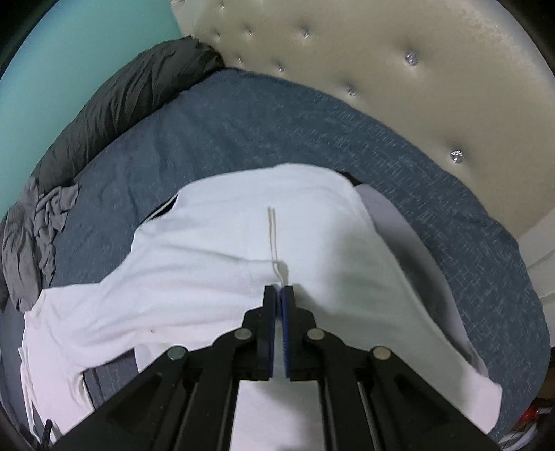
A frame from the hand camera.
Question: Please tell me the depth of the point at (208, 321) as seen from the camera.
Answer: 0.141 m

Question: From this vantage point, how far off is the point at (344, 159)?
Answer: 0.256 m

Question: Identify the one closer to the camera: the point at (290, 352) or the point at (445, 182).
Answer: The point at (290, 352)

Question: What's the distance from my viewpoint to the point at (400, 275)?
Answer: 0.114 m

